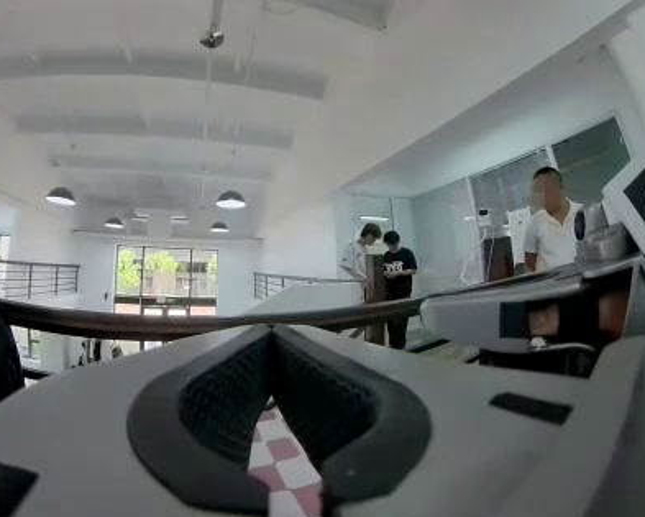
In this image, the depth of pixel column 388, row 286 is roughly 3.382m.
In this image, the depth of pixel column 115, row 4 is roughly 1.123m.
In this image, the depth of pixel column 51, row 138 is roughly 2.656m.
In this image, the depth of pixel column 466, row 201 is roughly 3.759m.
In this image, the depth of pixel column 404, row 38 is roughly 1.839m.
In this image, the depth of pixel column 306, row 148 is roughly 4.128m.
